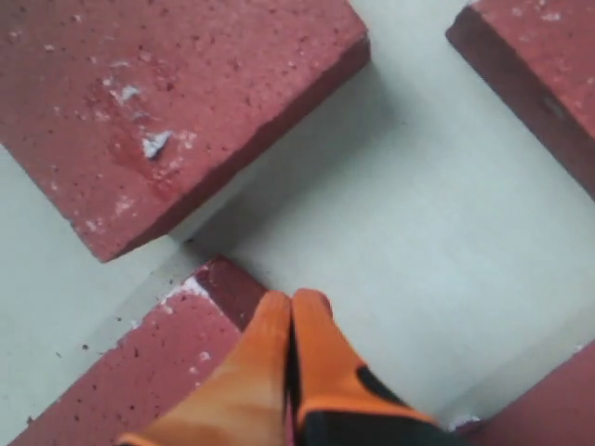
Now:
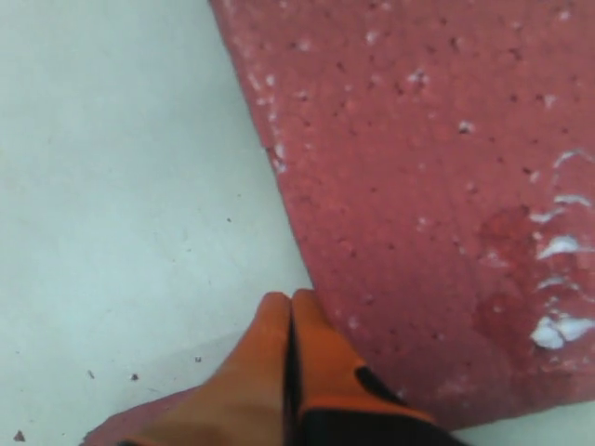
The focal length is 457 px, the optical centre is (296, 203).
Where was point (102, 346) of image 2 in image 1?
[58, 331]
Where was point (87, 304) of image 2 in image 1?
[40, 303]
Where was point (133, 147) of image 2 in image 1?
[34, 185]
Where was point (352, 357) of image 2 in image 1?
on the gripper
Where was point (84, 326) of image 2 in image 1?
[43, 320]
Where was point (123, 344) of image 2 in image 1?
[70, 325]
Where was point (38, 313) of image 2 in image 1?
[13, 320]
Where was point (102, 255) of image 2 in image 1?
[38, 264]
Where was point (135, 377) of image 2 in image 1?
[85, 349]
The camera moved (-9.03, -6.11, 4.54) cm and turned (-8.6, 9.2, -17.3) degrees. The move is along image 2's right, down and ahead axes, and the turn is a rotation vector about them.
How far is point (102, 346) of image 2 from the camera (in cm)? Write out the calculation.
Same point in image 1: (58, 331)
Lens distortion: small
With the camera's turn undone = (58, 331) rotated by (8.6, -9.2, 17.3) degrees = (-58, 176)
Parallax in y = 176 − 346 = -170 px
Pixels from centre = 176 − 203 = -27 px
Depth = (focal length × move down − pixels from centre × move ahead) / parallax = (457 × (-6.11) − (-27) × 4.54) / (-170) = (-2792.27 − (-122.58)) / (-170) = -2669.69 / (-170) = 15.7 cm
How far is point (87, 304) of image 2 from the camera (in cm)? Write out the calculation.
Same point in image 1: (40, 303)
Lens distortion: small
With the camera's turn undone = (40, 303) rotated by (8.6, -9.2, 17.3) degrees = (-73, 141)
Parallax in y = 141 − 304 = -163 px
Pixels from centre = 141 − 203 = -62 px
Depth = (focal length × move down − pixels from centre × move ahead) / parallax = (457 × (-6.11) − (-62) × 4.54) / (-163) = (-2792.27 − (-281.48)) / (-163) = -2510.79 / (-163) = 15.4 cm
